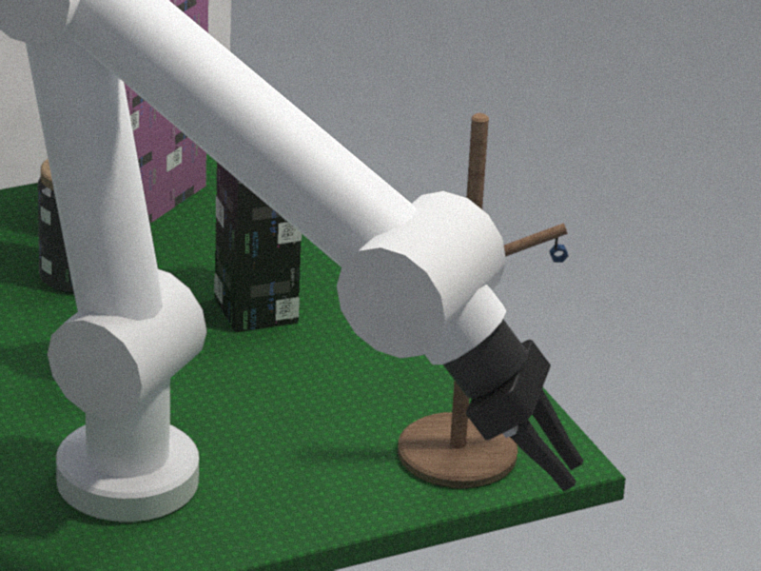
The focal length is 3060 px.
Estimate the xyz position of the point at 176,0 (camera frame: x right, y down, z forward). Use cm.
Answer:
(-22.4, -31.3, 336.2)

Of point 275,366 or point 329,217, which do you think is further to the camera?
point 275,366

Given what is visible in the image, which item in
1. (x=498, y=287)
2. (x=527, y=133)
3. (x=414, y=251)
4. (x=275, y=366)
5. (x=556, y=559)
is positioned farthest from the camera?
(x=527, y=133)

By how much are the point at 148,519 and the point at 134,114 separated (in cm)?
57.0

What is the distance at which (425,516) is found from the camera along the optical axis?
9.862ft

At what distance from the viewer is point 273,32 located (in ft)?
19.35

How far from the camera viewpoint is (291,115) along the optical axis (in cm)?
270.1

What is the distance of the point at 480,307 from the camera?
8.753ft

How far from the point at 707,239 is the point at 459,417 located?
2.29 m

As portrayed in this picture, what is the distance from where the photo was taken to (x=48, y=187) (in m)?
3.27

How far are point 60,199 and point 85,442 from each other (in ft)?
0.95

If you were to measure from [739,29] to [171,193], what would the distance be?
8.905 feet

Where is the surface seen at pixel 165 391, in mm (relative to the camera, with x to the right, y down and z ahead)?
(-208, 102, 2956)

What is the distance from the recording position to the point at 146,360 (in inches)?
113.58

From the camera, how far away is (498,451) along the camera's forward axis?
308.2 centimetres

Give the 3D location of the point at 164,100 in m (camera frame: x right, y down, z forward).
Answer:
(-0.192, -0.164, 2.718)

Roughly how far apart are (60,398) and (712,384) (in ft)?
6.39

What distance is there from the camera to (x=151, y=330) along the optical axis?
2900mm

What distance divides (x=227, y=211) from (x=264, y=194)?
53.6 centimetres

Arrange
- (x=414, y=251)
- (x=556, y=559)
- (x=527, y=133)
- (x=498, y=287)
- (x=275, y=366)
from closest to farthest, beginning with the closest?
(x=414, y=251) < (x=275, y=366) < (x=556, y=559) < (x=498, y=287) < (x=527, y=133)

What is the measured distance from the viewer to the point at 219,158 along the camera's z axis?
271.4cm

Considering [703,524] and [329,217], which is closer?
[329,217]
